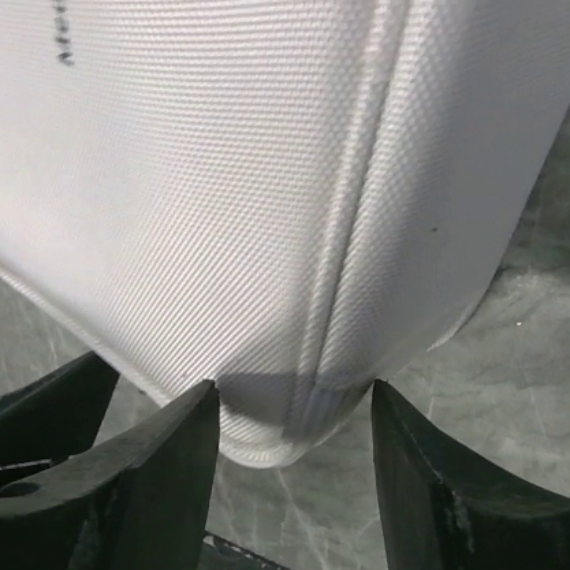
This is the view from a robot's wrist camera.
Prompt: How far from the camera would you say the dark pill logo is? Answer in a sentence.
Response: Along the camera's viewing axis, the dark pill logo is 12.9 centimeters out.

